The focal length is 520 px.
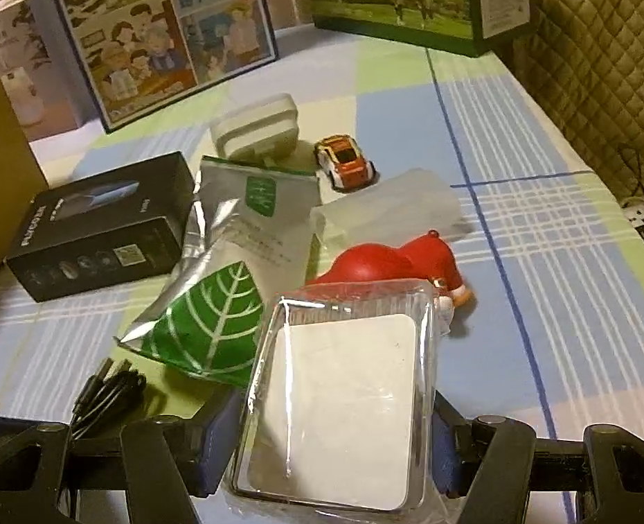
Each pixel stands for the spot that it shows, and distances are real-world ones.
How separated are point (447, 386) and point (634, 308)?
0.108 metres

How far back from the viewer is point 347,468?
0.119 metres

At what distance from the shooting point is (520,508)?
2.52 inches

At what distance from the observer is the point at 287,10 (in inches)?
55.47

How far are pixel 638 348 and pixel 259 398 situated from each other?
183 mm

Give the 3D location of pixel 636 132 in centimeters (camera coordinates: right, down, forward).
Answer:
(49.3, -20.7, 68.8)

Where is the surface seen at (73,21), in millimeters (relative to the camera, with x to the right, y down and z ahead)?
(-257, -249, 450)

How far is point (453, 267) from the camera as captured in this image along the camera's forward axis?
245 mm

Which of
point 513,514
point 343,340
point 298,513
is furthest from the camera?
point 343,340

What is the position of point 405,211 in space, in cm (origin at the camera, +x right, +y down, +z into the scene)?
(5.2, -3.1, 32.1)

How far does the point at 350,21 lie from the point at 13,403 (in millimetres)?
566

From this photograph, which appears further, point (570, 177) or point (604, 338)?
point (570, 177)

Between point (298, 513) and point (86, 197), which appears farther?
point (86, 197)

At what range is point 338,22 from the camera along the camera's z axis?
0.628 metres

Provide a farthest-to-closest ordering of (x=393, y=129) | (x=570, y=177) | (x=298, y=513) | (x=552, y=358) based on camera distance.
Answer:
(x=393, y=129) > (x=570, y=177) > (x=552, y=358) > (x=298, y=513)

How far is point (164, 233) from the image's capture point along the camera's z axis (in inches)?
12.08

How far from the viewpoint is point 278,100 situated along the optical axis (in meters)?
0.354

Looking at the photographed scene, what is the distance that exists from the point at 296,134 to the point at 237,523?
0.274 metres

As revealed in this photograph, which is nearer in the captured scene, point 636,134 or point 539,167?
point 539,167

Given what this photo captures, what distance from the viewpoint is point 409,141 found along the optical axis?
0.390m

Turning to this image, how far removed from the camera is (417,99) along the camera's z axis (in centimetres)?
44.6

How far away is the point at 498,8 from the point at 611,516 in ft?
1.782

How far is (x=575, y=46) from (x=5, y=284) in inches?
28.47
